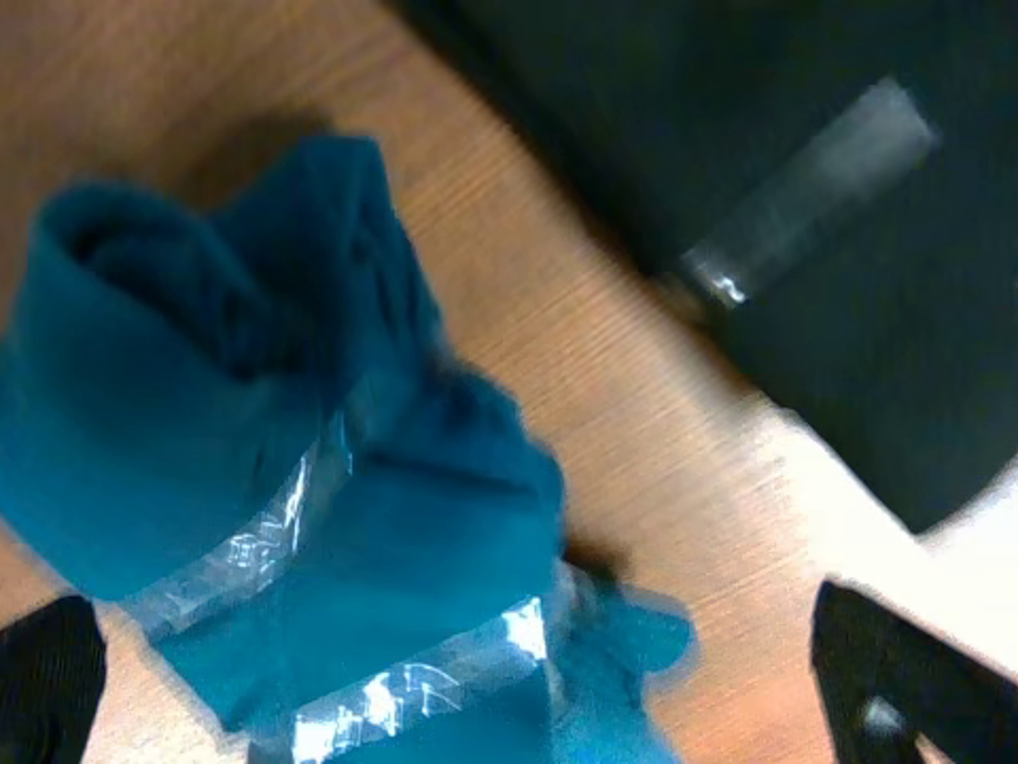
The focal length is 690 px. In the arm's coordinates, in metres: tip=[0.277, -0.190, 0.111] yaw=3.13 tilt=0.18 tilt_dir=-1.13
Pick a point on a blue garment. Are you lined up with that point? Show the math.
Blue garment: pixel (202, 330)
Spot straight below the gripper: (452, 458)
Gap right in the picture ≈ -0.048 m
Gap up in the picture ≈ 0.032 m
Picture right, in the arm's axes = (cos(yaw), sin(yaw)) = (cos(3.13), sin(3.13)) = (-1.000, 0.012)
Picture up, in the arm's axes = (-sin(yaw), cos(yaw)) = (-0.012, -1.000)
Move = gap right × picture right + gap up × picture up = -0.048 × (-1.000, 0.012) + 0.032 × (-0.012, -1.000) = (0.048, -0.033) m
Goal = tip + move = (0.277, -0.190) + (0.048, -0.033) = (0.325, -0.223) m
Distance to move = √(0.048² + (-0.033)²) = 0.058 m
Lined up (within 0.02 m)? 0.058 ≥ 0.02, so no
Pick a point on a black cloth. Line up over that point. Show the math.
Black cloth: pixel (669, 96)
Spot straight below the gripper: (452, 458)
Gap right in the picture ≈ 0.043 m
Gap up in the picture ≈ 0.078 m
Picture right, in the arm's axes = (cos(yaw), sin(yaw)) = (cos(3.13), sin(3.13)) = (-1.000, 0.012)
Picture up, in the arm's axes = (-sin(yaw), cos(yaw)) = (-0.012, -1.000)
Move = gap right × picture right + gap up × picture up = 0.043 × (-1.000, 0.012) + 0.078 × (-0.012, -1.000) = (-0.044, -0.077) m
Goal = tip + move = (0.277, -0.190) + (-0.044, -0.077) = (0.233, -0.267) m
Distance to move = √((-0.044)² + (-0.077)²) = 0.089 m
Lined up before moving (within 0.02 m)? 0.089 ≥ 0.02, so no
